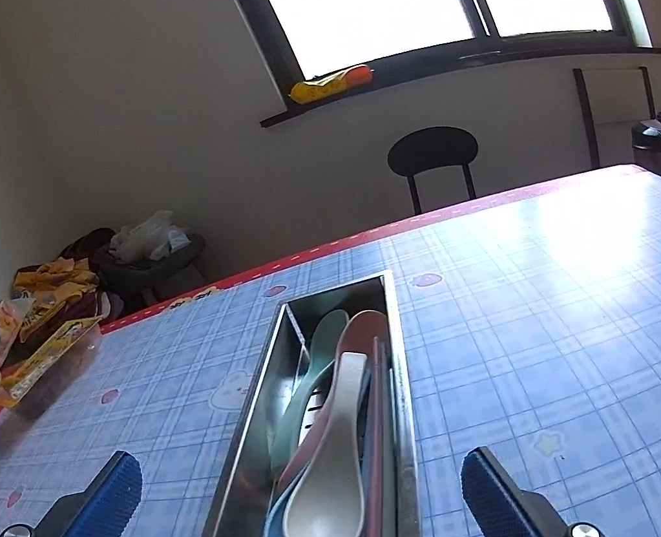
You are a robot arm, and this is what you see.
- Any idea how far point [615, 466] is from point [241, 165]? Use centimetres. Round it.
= 121
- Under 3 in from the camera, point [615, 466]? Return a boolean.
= false
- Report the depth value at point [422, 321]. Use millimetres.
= 308
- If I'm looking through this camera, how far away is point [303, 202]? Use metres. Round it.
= 1.24
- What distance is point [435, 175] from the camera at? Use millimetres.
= 1157
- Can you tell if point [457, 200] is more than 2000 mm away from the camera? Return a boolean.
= false
